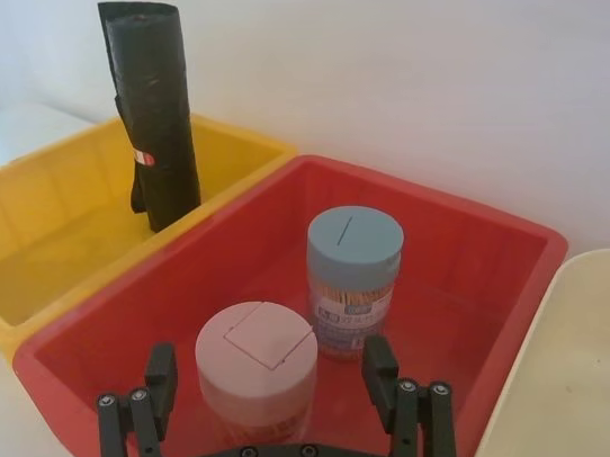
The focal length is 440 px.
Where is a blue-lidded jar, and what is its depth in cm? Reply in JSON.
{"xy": [353, 241], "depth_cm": 22.4}
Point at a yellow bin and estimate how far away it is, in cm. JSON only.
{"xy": [25, 224], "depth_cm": 36.5}
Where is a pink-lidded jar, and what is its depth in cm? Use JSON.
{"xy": [257, 342], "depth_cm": 17.6}
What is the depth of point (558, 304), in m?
0.23
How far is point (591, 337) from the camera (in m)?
0.25
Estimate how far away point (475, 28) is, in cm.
25.2
